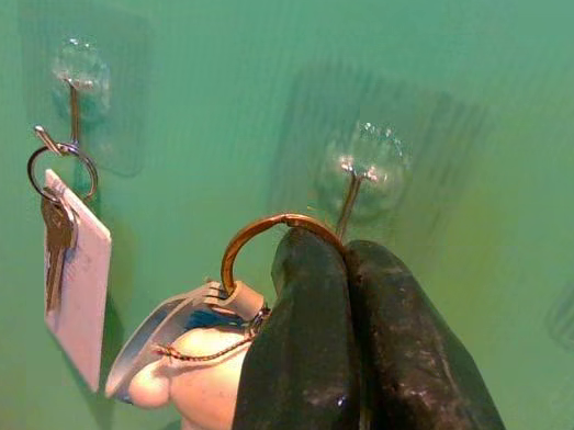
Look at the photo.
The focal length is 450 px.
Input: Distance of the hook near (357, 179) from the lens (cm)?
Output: 15.2 cm
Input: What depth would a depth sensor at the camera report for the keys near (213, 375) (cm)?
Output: 10.4 cm
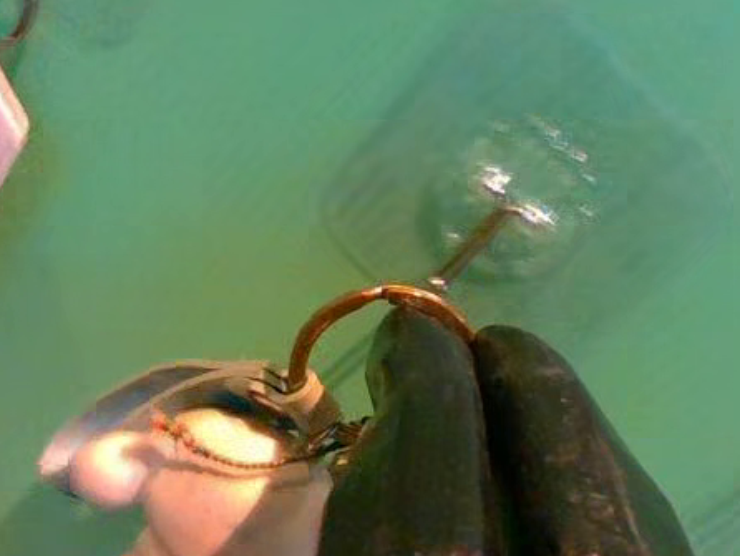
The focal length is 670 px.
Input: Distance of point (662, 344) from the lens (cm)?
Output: 12.5 cm
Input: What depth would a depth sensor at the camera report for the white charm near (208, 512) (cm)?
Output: 10.2 cm
